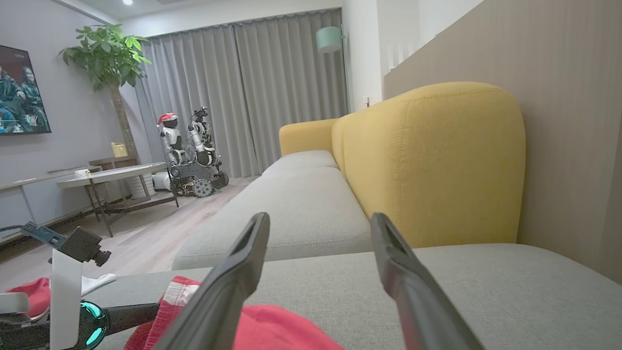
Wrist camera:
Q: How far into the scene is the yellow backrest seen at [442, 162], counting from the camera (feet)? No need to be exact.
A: 2 feet.
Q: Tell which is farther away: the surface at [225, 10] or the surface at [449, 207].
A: The surface at [225, 10].
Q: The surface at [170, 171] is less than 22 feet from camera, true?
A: Yes.
